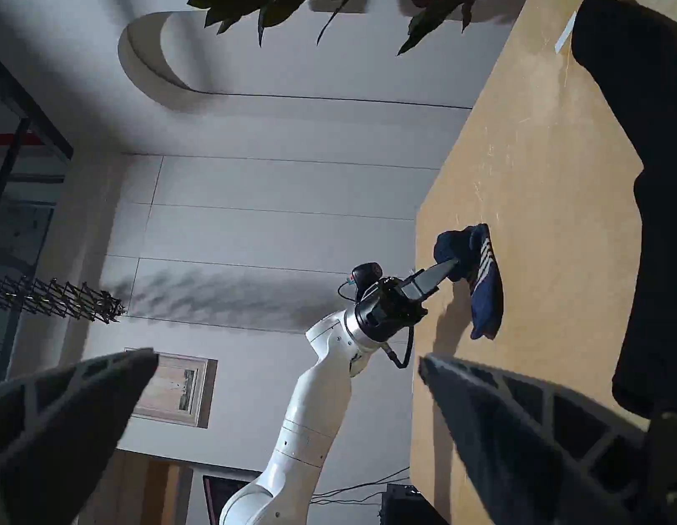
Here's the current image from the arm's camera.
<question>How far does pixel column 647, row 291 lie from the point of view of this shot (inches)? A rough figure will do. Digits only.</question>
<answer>10</answer>
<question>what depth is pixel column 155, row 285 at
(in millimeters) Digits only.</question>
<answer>2541</answer>
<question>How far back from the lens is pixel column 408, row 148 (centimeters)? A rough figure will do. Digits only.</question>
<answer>268</answer>
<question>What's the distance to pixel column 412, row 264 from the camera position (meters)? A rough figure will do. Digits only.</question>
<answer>2.67</answer>
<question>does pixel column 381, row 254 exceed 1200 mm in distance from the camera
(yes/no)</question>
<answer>yes</answer>
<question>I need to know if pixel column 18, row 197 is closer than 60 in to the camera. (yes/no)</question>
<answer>no</answer>
